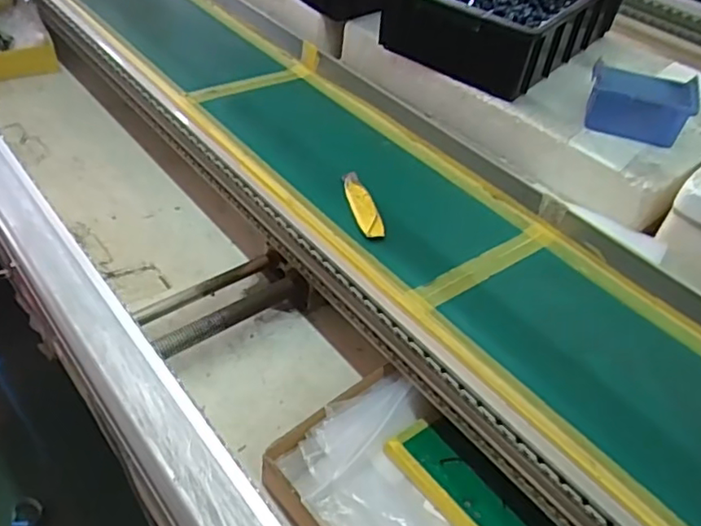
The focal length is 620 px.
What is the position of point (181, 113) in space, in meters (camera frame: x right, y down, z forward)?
(-0.190, -0.167, 0.686)

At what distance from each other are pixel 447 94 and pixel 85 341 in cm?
48.0

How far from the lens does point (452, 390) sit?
48.3 centimetres

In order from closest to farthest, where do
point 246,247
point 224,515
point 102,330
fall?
point 224,515, point 102,330, point 246,247

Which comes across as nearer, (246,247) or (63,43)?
(246,247)

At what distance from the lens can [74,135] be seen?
80.8 centimetres

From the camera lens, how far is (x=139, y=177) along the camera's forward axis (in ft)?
2.514

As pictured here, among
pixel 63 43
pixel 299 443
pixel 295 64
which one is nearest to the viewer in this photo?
pixel 299 443

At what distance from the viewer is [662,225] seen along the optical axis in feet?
1.942

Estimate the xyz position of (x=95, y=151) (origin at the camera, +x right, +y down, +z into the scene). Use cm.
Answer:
(-33.1, -14.4, 78.9)

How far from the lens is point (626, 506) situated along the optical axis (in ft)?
1.350

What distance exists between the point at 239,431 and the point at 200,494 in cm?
15.5

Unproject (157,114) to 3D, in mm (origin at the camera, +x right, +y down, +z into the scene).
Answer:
(-226, -174, 716)

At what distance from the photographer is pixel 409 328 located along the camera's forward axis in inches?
20.04

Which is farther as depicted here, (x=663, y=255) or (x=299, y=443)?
(x=663, y=255)

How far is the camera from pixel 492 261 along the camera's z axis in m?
0.563

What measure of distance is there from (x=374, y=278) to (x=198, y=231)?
268 mm

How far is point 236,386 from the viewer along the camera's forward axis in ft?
1.872

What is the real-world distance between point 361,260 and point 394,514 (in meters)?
0.208

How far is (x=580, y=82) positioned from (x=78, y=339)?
0.602 meters

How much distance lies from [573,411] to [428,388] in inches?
4.34

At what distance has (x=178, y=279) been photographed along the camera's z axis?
2.153ft

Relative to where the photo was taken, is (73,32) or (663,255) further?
(73,32)
